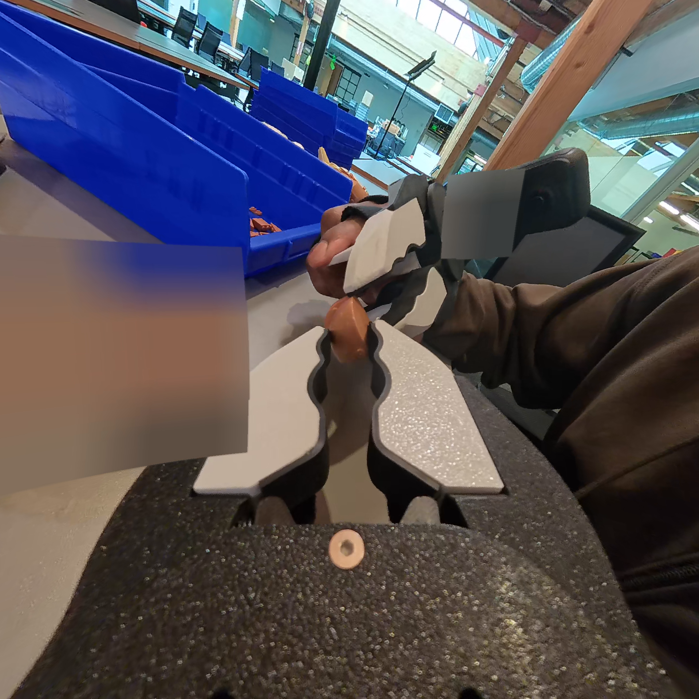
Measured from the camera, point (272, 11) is 496.2 centimeters away.
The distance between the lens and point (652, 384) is 23.7 centimeters.
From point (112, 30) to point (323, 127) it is 163.1 centimeters.
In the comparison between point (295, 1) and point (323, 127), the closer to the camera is point (323, 127).
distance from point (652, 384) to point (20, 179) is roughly 55.7 centimeters
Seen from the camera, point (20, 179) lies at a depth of 25.3 centimeters.
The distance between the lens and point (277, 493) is 6.6 centimeters.
